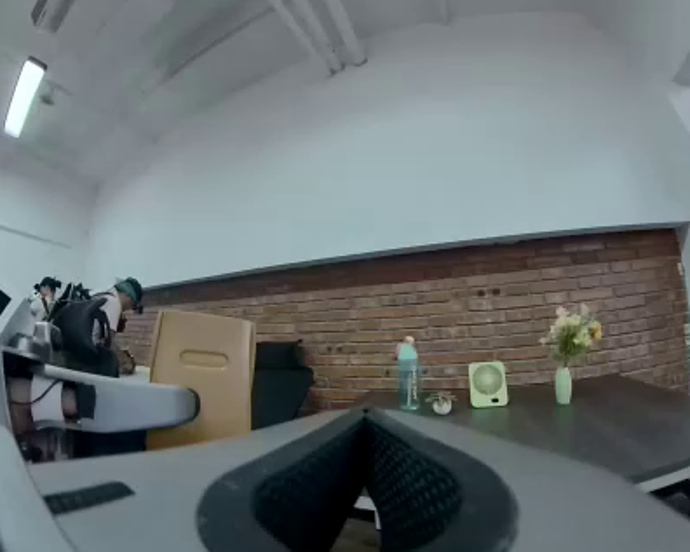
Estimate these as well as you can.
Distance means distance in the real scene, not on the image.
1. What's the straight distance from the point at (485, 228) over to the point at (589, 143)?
approx 28.4 inches
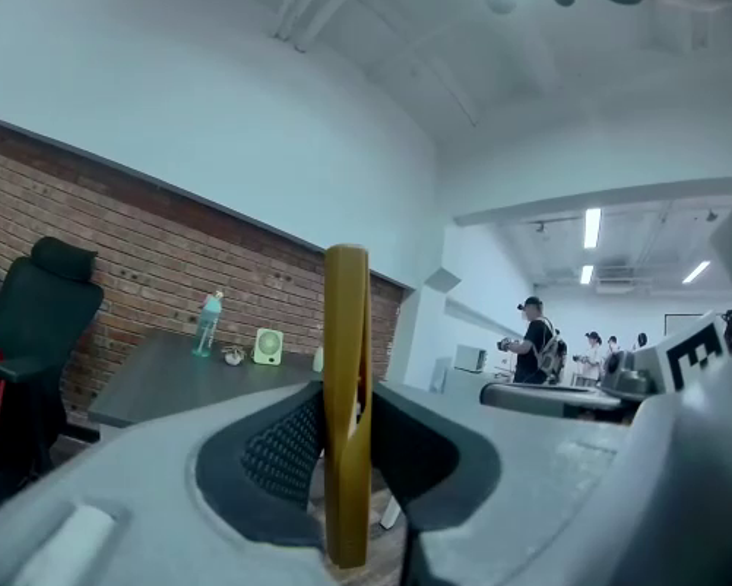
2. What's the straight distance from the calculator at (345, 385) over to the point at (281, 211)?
approx 46.5 inches
